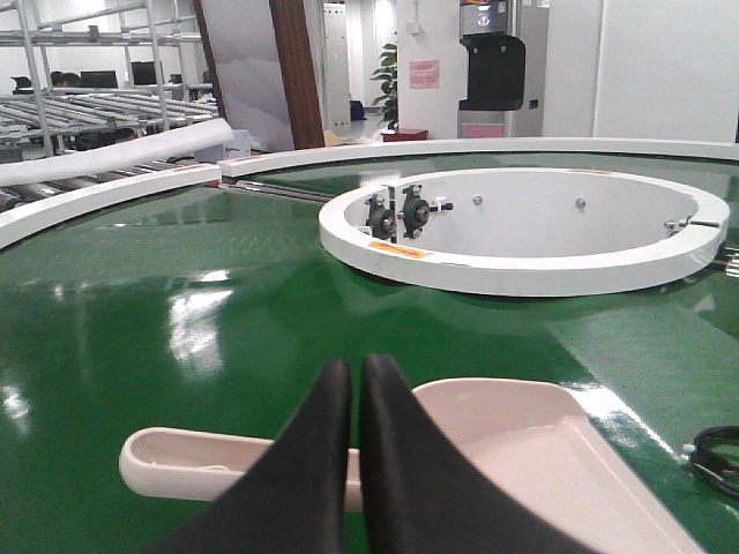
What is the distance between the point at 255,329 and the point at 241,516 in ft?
1.730

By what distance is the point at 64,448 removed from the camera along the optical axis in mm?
410

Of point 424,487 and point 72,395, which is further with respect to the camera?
point 72,395

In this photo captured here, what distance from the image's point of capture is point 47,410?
459 mm

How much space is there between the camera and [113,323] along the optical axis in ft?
2.009

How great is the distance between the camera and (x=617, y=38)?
3.406 metres

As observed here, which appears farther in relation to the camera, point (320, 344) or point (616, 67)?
point (616, 67)

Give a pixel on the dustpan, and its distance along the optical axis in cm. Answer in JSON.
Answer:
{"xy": [543, 455], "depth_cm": 37.2}

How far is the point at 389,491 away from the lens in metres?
0.075

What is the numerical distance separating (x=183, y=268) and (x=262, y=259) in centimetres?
10.7

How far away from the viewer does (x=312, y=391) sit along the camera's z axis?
0.097m

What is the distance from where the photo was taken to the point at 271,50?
1.947 metres

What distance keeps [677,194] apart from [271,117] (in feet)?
4.884

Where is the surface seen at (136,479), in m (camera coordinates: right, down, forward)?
(-0.091, 0.096, 0.242)

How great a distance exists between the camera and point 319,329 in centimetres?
57.7

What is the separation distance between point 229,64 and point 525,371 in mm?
1956

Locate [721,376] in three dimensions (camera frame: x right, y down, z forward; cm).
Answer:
(29.6, 10.1, 46.0)
